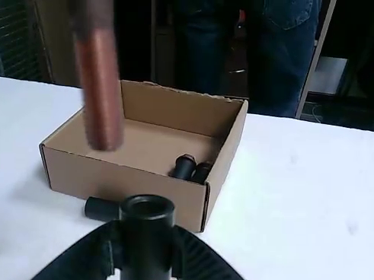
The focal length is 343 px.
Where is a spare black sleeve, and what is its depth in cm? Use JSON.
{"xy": [101, 207], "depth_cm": 29.4}
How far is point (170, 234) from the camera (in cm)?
13.0
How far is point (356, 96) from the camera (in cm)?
180.4
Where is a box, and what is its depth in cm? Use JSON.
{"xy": [136, 183], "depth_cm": 29.0}
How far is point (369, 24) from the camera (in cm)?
157.5
